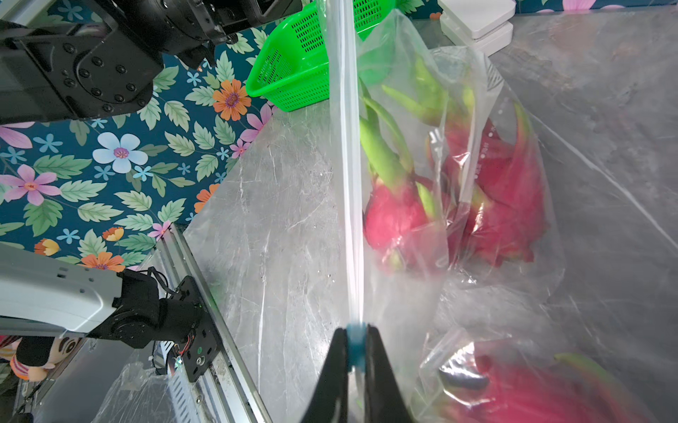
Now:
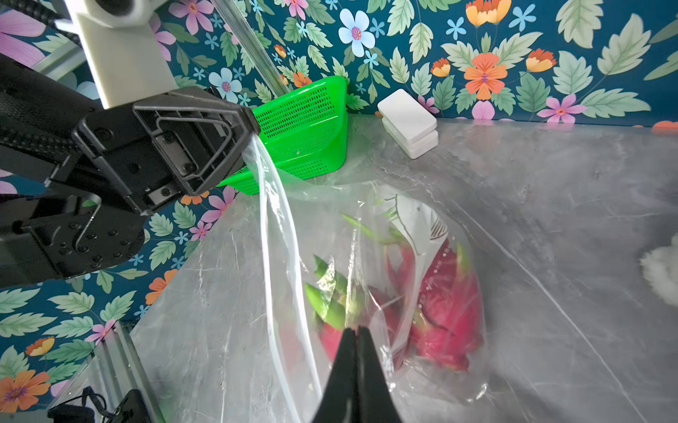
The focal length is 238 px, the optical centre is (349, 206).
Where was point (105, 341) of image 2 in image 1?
[163, 238]
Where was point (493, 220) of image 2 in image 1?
[577, 127]
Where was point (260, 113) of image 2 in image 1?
[299, 18]
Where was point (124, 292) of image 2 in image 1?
[175, 197]
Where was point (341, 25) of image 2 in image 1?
out of view
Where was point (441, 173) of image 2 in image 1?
[512, 77]
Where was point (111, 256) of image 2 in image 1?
moved
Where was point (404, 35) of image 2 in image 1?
out of view
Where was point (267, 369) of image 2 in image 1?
[303, 268]
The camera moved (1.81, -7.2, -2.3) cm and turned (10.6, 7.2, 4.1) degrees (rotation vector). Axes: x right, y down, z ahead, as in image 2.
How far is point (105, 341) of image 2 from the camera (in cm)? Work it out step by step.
Same point in image 1: (163, 238)
Lens distortion: small, but non-square pixels can throw off triangulation
Depth ≈ 58.0 cm
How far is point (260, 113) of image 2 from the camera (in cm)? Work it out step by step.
Same point in image 1: (299, 18)
Lens distortion: small, but non-square pixels can throw off triangulation
Depth ≈ 70.5 cm
